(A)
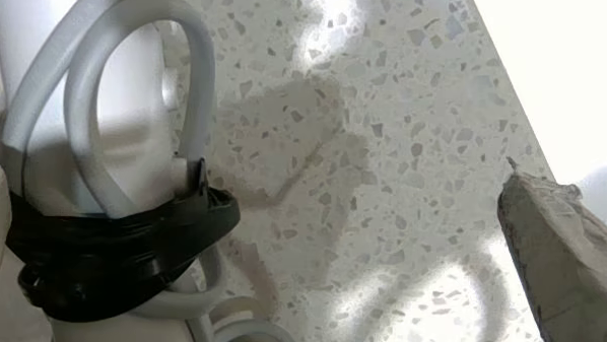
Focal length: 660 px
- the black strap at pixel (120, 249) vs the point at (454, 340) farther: the point at (454, 340)
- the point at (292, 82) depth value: 177 millimetres
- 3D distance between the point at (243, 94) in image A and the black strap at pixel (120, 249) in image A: 69 millimetres
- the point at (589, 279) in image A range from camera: 98 millimetres
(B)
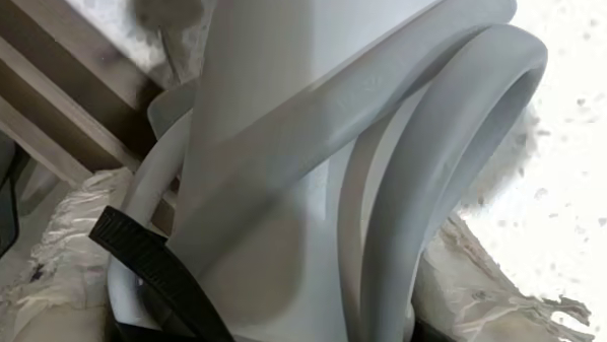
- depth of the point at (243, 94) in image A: 175 millimetres
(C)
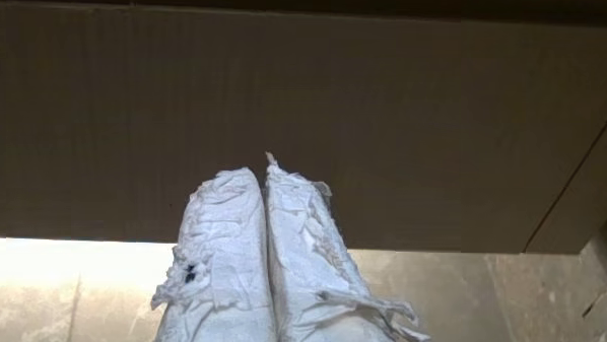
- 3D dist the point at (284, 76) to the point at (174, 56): 86 millimetres
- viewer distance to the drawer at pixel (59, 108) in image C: 509 millimetres
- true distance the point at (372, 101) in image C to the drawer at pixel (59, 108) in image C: 250 millimetres
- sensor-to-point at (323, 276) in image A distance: 196 millimetres
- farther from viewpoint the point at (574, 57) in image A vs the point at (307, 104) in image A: the point at (574, 57) in image A
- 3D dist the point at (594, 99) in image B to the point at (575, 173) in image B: 22 millimetres
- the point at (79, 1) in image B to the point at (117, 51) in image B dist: 18 millimetres
